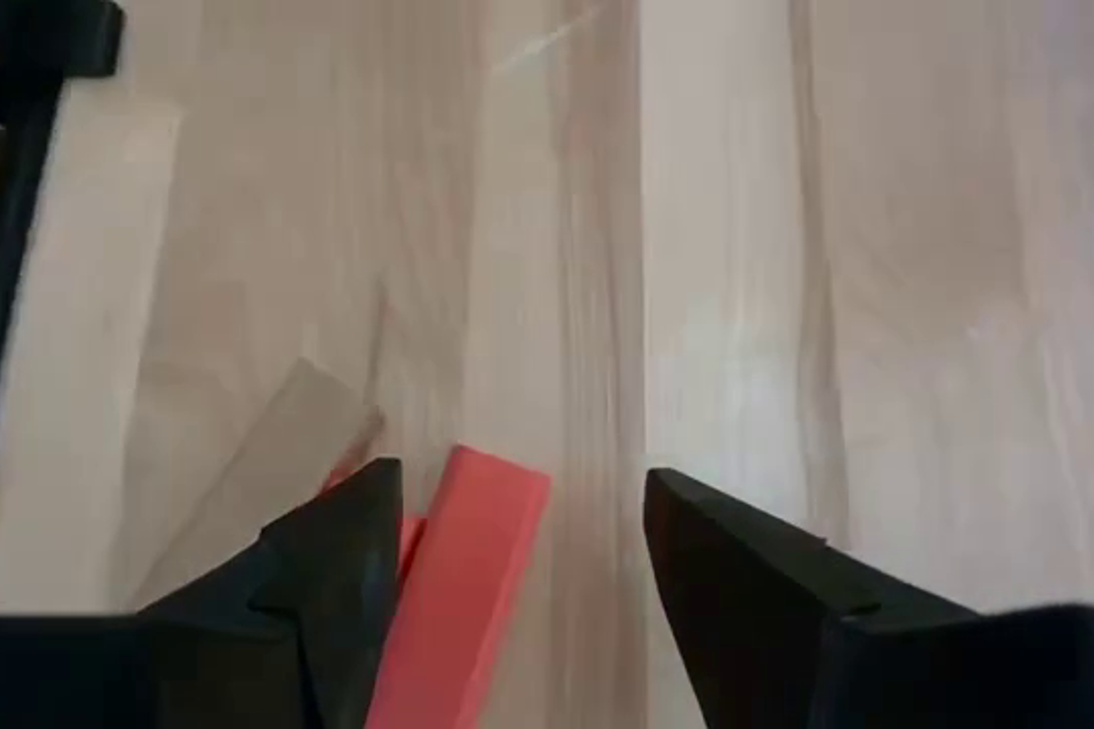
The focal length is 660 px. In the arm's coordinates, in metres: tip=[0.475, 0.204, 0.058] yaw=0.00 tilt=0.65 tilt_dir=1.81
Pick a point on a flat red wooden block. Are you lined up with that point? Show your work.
Flat red wooden block: pixel (458, 588)
Spot straight below the gripper: (544, 501)
Gap right in the picture ≈ -0.020 m
Gap up in the picture ≈ -0.019 m
Picture right, in the arm's axes = (cos(yaw), sin(yaw)) = (cos(0.00), sin(0.00)) = (1.000, 0.000)
Picture up, in the arm's axes = (-sin(yaw), cos(yaw)) = (0.000, 1.000)
Move = gap right * picture right + gap up * picture up = -0.020 * (1.000, 0.000) + (-0.019) * (0.000, 1.000) = (-0.020, -0.019) m
Goal = tip + move = (0.475, 0.204) + (-0.020, -0.019) = (0.455, 0.185) m
Distance to move = sqrt((-0.020)^2 + (-0.019)^2) = 0.028 m
Lined up (within 0.02 m)? 0.028 >= 0.02, so no
